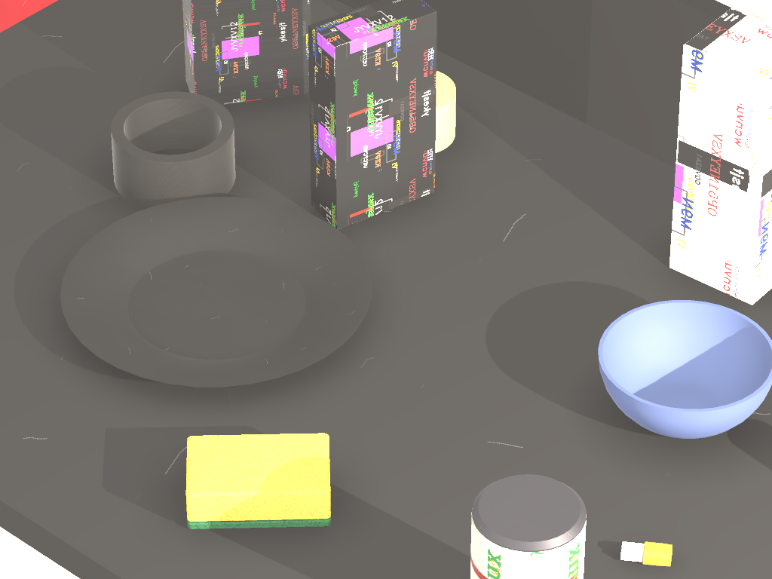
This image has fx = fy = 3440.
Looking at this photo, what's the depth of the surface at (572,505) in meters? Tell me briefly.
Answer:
The depth is 2.22 m.
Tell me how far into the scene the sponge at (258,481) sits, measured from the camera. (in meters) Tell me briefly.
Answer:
Estimated at 2.36 m.
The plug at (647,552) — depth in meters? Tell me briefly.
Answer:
Close to 2.33 m.
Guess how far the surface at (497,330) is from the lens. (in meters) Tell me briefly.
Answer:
I'd say 2.54 m.
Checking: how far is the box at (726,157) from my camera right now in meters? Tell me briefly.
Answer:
About 2.51 m.
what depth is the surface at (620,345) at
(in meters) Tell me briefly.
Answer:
Roughly 2.48 m.
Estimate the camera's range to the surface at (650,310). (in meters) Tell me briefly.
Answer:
Approximately 2.48 m.
